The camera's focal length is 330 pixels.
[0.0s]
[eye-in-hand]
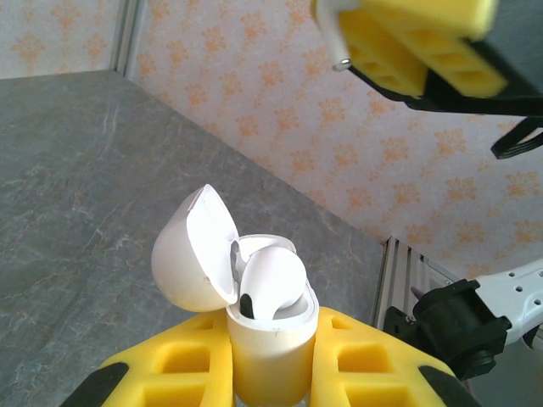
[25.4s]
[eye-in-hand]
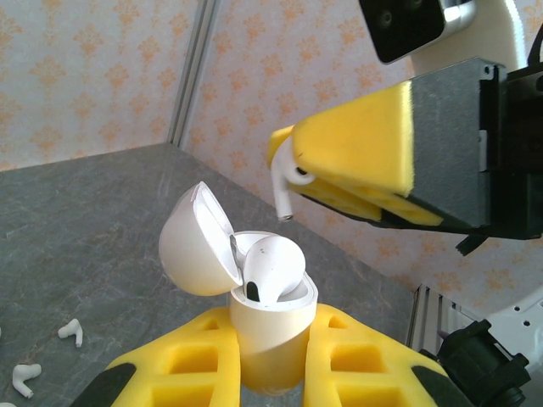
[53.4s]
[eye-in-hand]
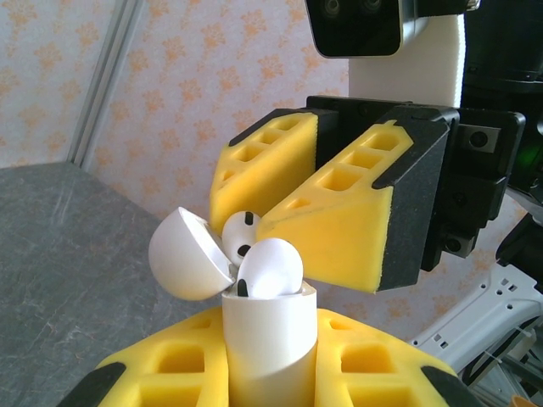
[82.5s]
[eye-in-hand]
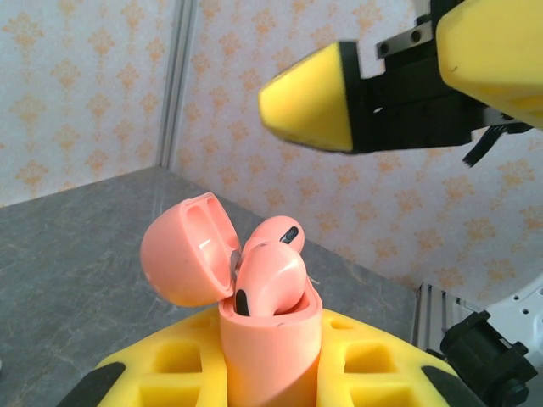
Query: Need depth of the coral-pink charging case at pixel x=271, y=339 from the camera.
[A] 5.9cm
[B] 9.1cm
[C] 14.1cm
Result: [A]
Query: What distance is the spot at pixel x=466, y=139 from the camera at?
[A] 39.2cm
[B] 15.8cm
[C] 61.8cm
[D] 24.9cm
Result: [B]
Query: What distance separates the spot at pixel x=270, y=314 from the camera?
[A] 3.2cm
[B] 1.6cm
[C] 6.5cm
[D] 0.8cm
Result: [C]
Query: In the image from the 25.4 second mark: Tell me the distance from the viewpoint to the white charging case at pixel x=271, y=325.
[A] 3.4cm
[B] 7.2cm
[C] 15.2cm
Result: [B]
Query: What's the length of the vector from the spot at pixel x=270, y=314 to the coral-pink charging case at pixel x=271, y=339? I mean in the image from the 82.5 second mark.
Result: 0.7cm
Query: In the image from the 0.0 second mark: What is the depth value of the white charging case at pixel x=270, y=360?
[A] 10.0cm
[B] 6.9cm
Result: [B]
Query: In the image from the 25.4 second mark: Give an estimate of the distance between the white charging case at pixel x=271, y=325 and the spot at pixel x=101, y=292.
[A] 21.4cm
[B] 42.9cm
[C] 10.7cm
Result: [B]
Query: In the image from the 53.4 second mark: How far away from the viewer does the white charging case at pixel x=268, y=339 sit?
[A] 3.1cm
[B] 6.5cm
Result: [B]
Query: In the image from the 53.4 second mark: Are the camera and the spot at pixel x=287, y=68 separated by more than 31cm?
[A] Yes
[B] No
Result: [A]
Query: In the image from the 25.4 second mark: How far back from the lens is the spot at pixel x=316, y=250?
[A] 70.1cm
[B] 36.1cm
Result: [A]
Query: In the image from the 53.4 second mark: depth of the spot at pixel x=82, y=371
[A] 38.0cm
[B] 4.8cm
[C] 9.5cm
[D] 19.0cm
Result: [A]
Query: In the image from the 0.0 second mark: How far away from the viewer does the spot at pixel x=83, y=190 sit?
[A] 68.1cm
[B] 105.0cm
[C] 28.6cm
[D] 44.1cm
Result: [D]
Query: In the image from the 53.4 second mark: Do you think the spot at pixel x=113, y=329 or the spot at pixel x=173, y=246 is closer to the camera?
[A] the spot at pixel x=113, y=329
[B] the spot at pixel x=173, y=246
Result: [B]
